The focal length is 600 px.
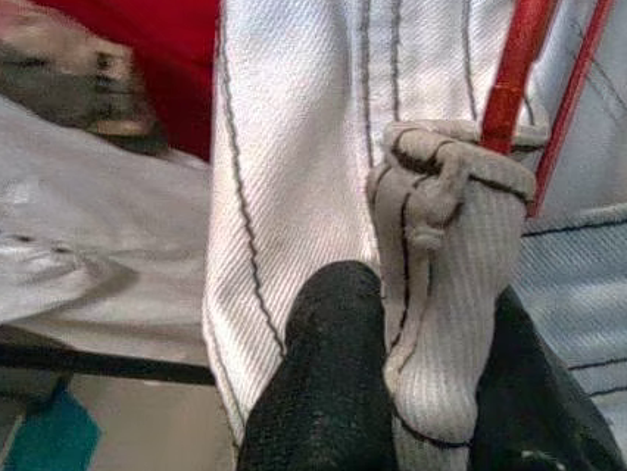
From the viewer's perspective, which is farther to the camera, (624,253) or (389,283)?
(624,253)

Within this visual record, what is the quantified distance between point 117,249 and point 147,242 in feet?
0.09

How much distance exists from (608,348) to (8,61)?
1.130ft

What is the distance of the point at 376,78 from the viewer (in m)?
0.10

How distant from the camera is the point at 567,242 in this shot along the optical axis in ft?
0.31

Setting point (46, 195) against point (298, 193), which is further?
point (46, 195)

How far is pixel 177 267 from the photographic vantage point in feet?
1.92

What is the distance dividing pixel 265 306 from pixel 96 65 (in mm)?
314

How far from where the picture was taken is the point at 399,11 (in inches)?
4.07

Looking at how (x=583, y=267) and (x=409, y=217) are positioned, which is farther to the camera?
(x=583, y=267)

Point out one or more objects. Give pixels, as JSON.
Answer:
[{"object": "hanger wire", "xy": [533, 30]}]

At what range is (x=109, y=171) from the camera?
0.44 meters

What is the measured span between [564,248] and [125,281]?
1.802 feet

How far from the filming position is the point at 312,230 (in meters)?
0.10

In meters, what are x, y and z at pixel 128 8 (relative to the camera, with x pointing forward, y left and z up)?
(0.390, 0.116, 0.143)

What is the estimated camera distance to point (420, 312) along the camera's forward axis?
0.199 feet

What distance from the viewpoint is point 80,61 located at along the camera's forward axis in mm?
361

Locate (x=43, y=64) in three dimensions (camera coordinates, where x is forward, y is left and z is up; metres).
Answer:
(0.348, 0.150, 0.096)
